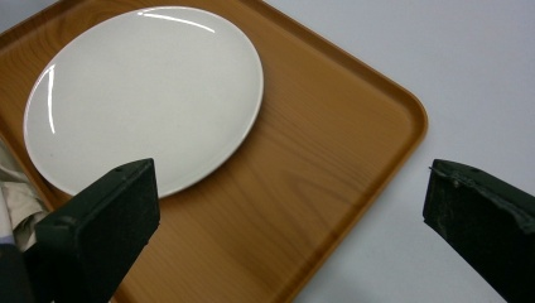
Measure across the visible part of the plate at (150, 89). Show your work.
Physical size: about 20.5 cm
Opposite edges: (28, 101), (261, 101)
Size in pixels = 261 - 28 = 233 px
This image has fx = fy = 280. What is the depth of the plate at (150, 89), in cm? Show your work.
Distance = focal length * physical size / size in pixels = 280 * 20.5 / 233 = 24.6 cm
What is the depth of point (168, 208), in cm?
20.7
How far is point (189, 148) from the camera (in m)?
0.22
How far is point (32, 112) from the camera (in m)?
0.23
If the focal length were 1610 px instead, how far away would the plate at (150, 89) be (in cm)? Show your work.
Distance = focal length * physical size / size in pixels = 1610 * 20.5 / 233 = 141.7 cm
